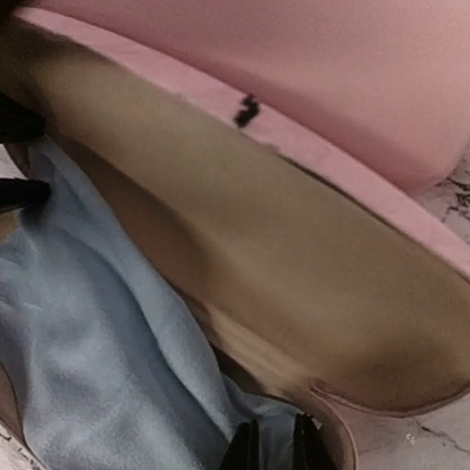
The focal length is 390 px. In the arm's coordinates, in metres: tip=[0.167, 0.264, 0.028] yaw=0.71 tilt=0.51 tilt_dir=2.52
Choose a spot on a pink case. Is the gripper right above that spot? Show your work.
Pink case: at (385, 61)
Going straight down, the gripper lands at: (275, 439)
Offset right in the image: about 0.028 m
Offset up in the image: about 0.092 m
Image right, in the arm's axes = (cos(yaw), sin(yaw)) = (cos(0.71), sin(0.71)) = (0.758, 0.652)
Image up, in the arm's axes = (-sin(yaw), cos(yaw)) = (-0.652, 0.758)
Move = offset right * image right + offset up * image up = 0.028 * (0.758, 0.652) + 0.092 * (-0.652, 0.758) = (-0.039, 0.088) m
Target = tip + move = (0.167, 0.264) + (-0.039, 0.088) = (0.128, 0.352) m
Length of the move = sqrt((-0.039)^2 + 0.088^2) = 0.096 m
Lined up (within 0.02 m)? 0.096 >= 0.02, so no
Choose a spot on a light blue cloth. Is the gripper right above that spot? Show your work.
Light blue cloth: at (133, 413)
Going straight down, the gripper lands at: (275, 439)
Offset right in the image: about -0.033 m
Offset up in the image: about 0.009 m
Image right, in the arm's axes = (cos(yaw), sin(yaw)) = (cos(0.71), sin(0.71)) = (0.758, 0.652)
Image up, in the arm's axes = (-sin(yaw), cos(yaw)) = (-0.652, 0.758)
Move = offset right * image right + offset up * image up = -0.033 * (0.758, 0.652) + 0.009 * (-0.652, 0.758) = (-0.031, -0.015) m
Target = tip + move = (0.167, 0.264) + (-0.031, -0.015) = (0.136, 0.249) m
Length of the move = sqrt((-0.031)^2 + (-0.015)^2) = 0.034 m
Lined up (within 0.02 m)? 0.034 >= 0.02, so no
